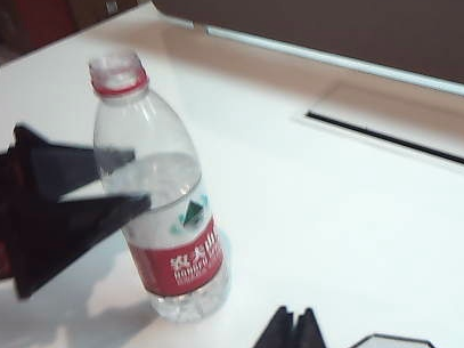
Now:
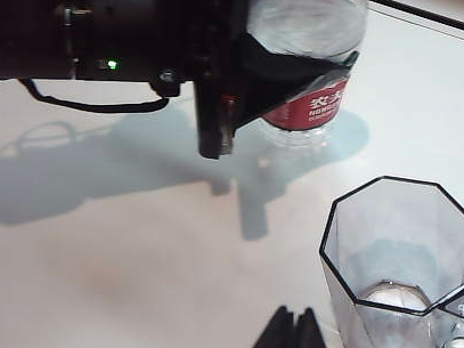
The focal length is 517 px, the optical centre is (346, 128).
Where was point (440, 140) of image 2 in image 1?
[431, 276]
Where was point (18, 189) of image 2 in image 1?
[4, 343]
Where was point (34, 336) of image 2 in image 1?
out of view
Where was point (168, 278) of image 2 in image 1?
out of view
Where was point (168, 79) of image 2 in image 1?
moved
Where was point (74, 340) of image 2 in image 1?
out of view
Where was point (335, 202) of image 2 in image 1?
out of view
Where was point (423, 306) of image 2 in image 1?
out of view
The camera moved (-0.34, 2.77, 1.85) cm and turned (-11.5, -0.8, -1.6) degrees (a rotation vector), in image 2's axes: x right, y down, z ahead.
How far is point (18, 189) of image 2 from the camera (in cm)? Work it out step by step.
Same point in image 1: (4, 343)
Lens distortion: small
With the camera's turn undone = (4, 343) rotated by (11.5, 0.8, 1.6) degrees = (29, 219)
Disparity in y = 219 - 189 = 30 px
Pixels from centre = 219 - 128 = 91 px
Depth = (focal length * move down - pixels from centre * move ahead) / disparity = (517 * 2.77 - 91 * 1.85) / 30 = (1432.09 - 168.35) / 30 = 1263.74 / 30 = 42.1 cm
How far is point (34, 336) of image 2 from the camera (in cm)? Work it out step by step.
Same point in image 1: out of view, so can't triangulate
Estimated depth ≈ 33.7 cm
